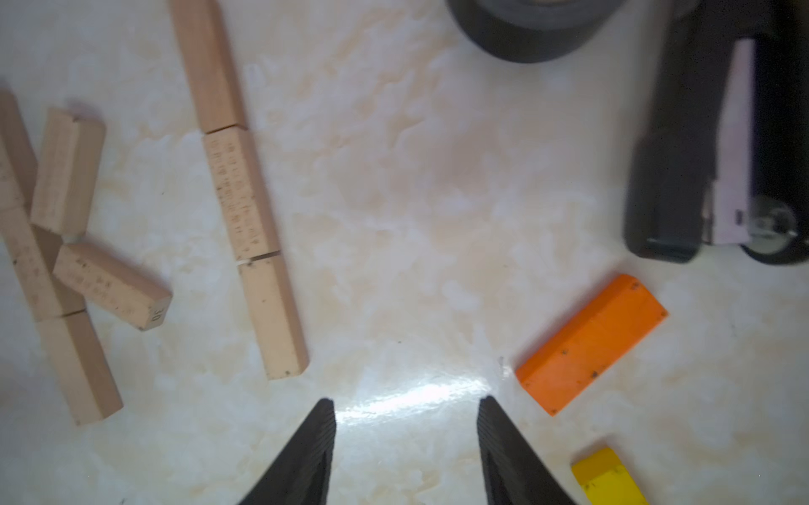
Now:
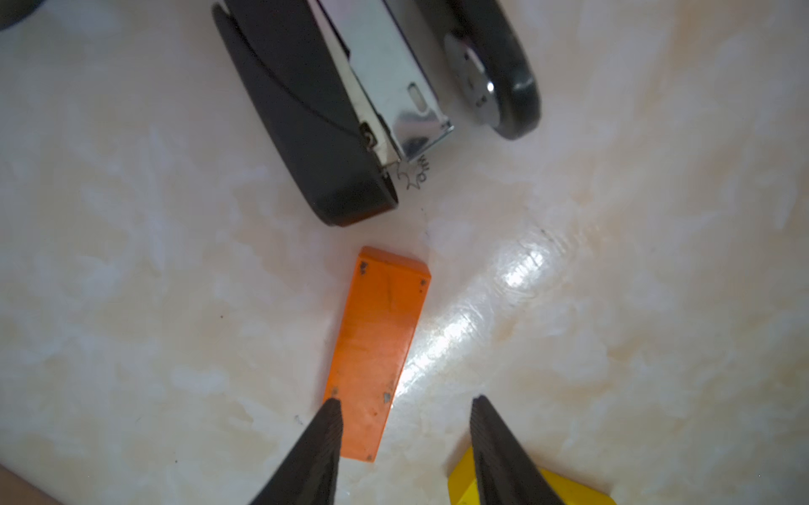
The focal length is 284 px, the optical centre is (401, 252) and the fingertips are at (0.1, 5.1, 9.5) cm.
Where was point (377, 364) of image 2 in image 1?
[602, 349]
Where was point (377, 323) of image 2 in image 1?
[619, 322]
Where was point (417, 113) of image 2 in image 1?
[734, 226]
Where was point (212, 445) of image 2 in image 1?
[432, 345]
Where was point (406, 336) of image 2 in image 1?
[630, 342]
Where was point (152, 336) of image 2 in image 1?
[457, 253]
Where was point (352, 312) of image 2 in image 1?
[608, 306]
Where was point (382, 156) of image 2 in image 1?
[703, 235]
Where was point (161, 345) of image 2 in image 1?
[455, 261]
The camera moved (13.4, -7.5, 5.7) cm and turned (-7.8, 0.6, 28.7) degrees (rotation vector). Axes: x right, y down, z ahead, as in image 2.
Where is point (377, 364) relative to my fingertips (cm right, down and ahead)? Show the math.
Match in image 1: (602, 349)
Lens distortion: small
With the camera's turn undone = (602, 349) rotated by (7.8, -0.6, -28.7) degrees = (607, 205)
Parallax in x = 607 − 377 = 230 px
Pixels from centre = 607 − 401 = 206 px
Depth = (focal length × move right − pixels from centre × move ahead) / parallax = (284 × 13.4 − 206 × 5.7) / 230 = (3805.6 − 1174.2) / 230 = 2631.4 / 230 = 11.4 cm
Right of the camera ≈ -0.9 cm
Down from the camera ≈ 4.2 cm
From the fingertips = (right, down, depth) − fingertips = (-0.9, 4.2, 11.4) − (0.1, 5.1, 9.5) = (-1.0, -0.9, 1.9) cm
Between the fingers? no
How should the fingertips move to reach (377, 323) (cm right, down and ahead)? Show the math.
Match in image 1: (619, 322)
Lens distortion: small
With the camera's turn undone = (619, 322) rotated by (7.8, -0.6, -28.7) degrees = (612, 173)
Parallax in x = 612 − 377 = 235 px
Pixels from centre = 612 − 401 = 211 px
Depth = (focal length × move right − pixels from centre × move ahead) / parallax = (284 × 13.4 − 211 × 5.7) / 235 = (3805.6 − 1202.7) / 235 = 2602.9 / 235 = 11.1 cm
Right of the camera ≈ -0.9 cm
Down from the camera ≈ 2.6 cm
From the fingertips = (right, down, depth) − fingertips = (-0.9, 2.6, 11.1) − (0.1, 5.1, 9.5) = (-1.0, -2.5, 1.6) cm
Between the fingers? no
